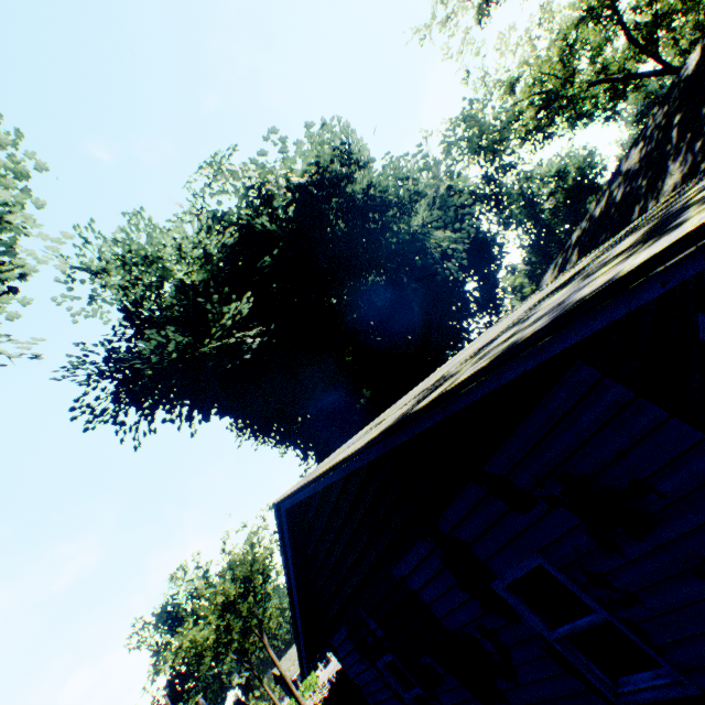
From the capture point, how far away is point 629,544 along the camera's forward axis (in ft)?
10.2

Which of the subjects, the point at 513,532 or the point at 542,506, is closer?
the point at 542,506

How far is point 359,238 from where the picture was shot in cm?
1739

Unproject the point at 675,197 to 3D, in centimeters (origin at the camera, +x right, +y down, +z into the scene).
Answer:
(517, -248, 564)

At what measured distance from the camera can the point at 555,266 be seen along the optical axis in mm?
15484

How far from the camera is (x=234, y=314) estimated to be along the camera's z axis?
14953 mm

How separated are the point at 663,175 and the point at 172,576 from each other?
1795 inches

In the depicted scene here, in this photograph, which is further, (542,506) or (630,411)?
(542,506)

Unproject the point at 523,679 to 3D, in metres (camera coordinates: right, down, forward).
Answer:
(2.26, 4.31, 4.65)

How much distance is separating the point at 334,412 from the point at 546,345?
19.9 meters

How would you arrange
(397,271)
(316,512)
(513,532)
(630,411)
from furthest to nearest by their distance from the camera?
(397,271) → (316,512) → (513,532) → (630,411)

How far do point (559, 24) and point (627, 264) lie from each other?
3347cm

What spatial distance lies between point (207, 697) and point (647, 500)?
105 m

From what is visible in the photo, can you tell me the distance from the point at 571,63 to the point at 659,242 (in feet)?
107

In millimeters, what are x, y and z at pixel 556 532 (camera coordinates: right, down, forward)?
(2056, 1812, 3547)

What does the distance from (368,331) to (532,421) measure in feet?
73.5

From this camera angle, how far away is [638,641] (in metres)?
3.38

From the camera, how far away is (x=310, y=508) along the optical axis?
6.95 metres

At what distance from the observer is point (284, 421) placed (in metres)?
23.8

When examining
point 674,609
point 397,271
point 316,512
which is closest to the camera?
point 674,609

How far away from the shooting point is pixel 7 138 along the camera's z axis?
26.7 feet

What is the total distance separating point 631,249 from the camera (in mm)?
2930
